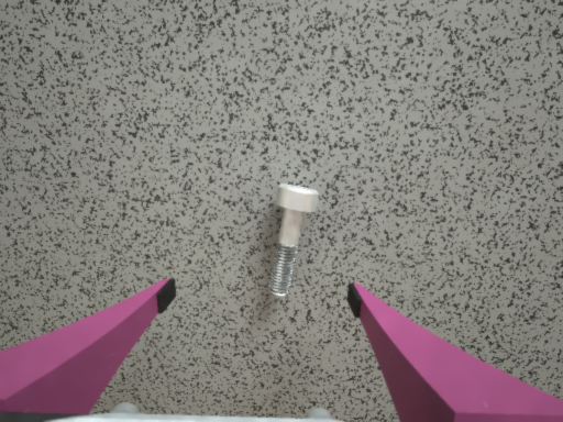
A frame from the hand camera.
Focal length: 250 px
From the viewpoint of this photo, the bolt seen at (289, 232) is 13.4 centimetres away.
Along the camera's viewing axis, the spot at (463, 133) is 13.8 centimetres out.
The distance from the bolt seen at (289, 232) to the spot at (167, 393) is 15.3 centimetres.
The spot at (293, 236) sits 13.5 centimetres from the camera.
